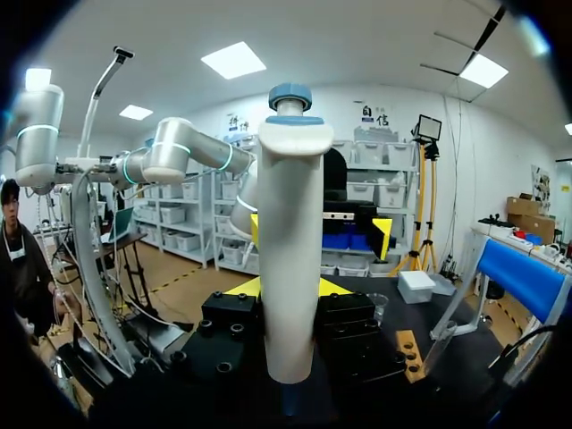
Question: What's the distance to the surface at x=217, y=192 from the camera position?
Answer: 252.9 centimeters.

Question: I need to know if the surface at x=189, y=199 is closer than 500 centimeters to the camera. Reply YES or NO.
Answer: YES.

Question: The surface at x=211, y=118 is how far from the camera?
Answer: 280.6 centimeters.

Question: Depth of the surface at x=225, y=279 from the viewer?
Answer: 214.5 centimeters.

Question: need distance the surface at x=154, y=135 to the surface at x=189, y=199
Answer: 255.5 centimeters.

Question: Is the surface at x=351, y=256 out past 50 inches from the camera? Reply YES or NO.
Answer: YES.

